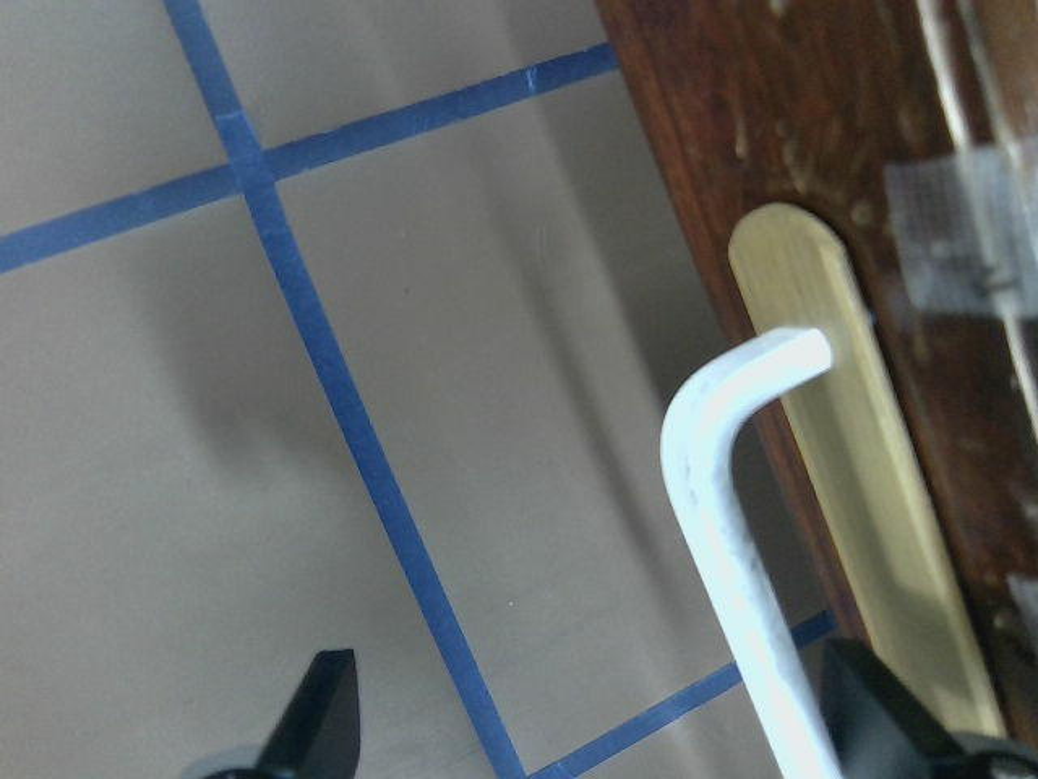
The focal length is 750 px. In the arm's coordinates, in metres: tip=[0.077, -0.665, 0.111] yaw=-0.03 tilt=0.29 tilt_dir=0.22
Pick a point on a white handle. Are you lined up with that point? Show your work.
White handle: pixel (729, 536)
Spot straight below the gripper: (471, 542)
Error right in the picture ≈ 0.023 m
Error up in the picture ≈ 0.030 m
Picture right, in the arm's axes = (cos(yaw), sin(yaw)) = (cos(-0.03), sin(-0.03)) = (1.000, -0.030)
Picture up, in the arm's axes = (-sin(yaw), cos(yaw)) = (0.030, 1.000)
Move = error right × picture right + error up × picture up = 0.023 × (1.000, -0.030) + 0.030 × (0.030, 1.000) = (0.024, 0.029) m
New position = tip + move = (0.077, -0.665) + (0.024, 0.029) = (0.101, -0.636) m
Length of the move = √(0.024² + 0.029²) = 0.038 m
Lined up (within 0.02 m)? 0.038 ≥ 0.02, so no
